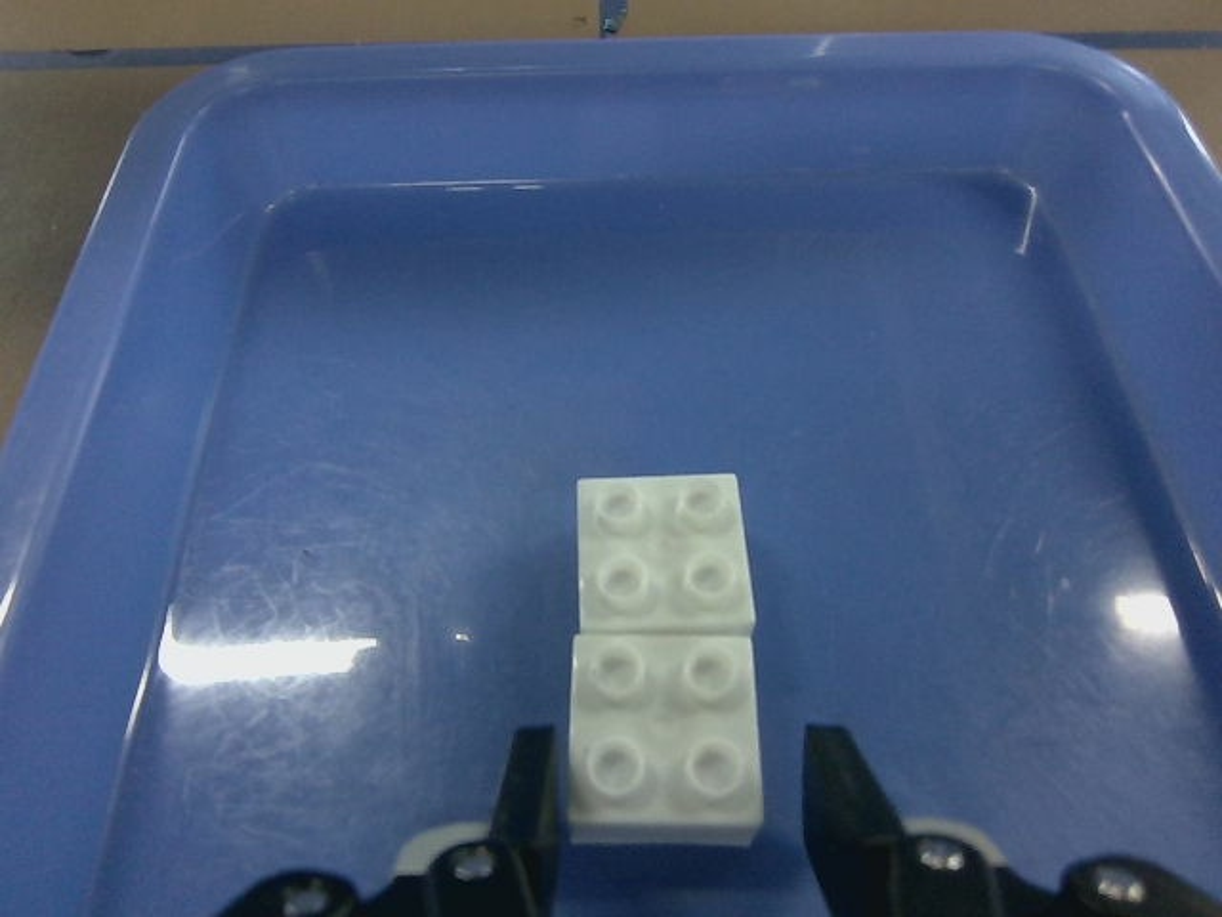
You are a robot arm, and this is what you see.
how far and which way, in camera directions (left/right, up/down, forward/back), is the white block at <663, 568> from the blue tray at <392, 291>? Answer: 6.7 cm to the right, 6.4 cm down, 6.6 cm back
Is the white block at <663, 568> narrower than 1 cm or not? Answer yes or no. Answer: no
